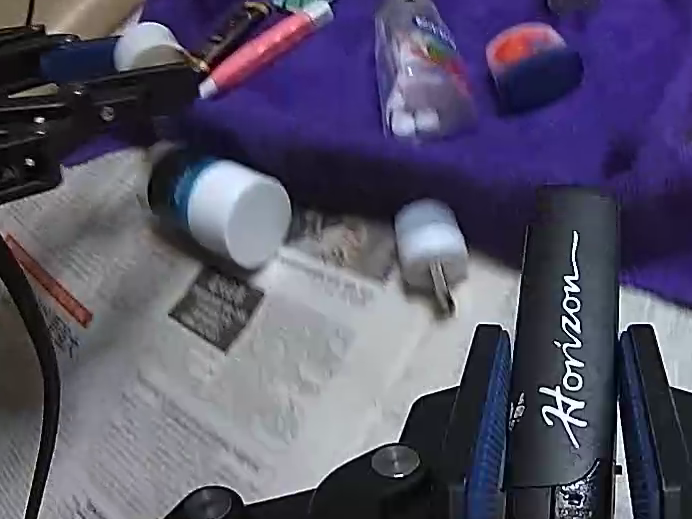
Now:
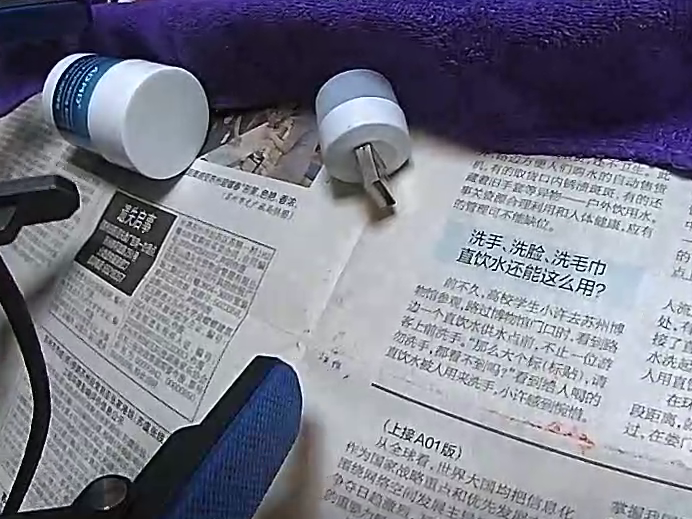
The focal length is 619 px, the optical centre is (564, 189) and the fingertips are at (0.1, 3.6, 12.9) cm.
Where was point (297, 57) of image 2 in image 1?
[375, 181]
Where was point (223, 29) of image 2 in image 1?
[313, 153]
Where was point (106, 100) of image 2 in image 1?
[210, 195]
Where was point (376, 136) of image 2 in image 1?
[446, 258]
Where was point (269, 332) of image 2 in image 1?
[350, 393]
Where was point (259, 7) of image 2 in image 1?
[349, 144]
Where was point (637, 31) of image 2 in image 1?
[640, 201]
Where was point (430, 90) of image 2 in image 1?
[482, 219]
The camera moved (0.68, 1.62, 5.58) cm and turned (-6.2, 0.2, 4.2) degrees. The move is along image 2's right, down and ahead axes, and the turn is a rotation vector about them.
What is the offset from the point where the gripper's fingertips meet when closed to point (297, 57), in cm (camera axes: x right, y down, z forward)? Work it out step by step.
In image 1: (375, 181)
Lens distortion: too large to triangulate
Depth: about 15.6 cm
Right of the camera: about -7.3 cm
Down from the camera: about -3.6 cm
From the fingertips = (right, down, depth) - fingertips = (-7.3, -3.6, 15.6) - (0.1, 3.6, 12.9) = (-7.4, -7.2, 2.7) cm
Between the fingers? no
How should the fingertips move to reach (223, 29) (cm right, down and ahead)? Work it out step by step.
In image 1: (313, 153)
Lens distortion: too large to triangulate
Depth: about 15.5 cm
Right of the camera: about -9.9 cm
Down from the camera: about -4.6 cm
From the fingertips = (right, down, depth) - fingertips = (-9.9, -4.6, 15.5) - (0.1, 3.6, 12.9) = (-10.0, -8.2, 2.6) cm
Between the fingers? no
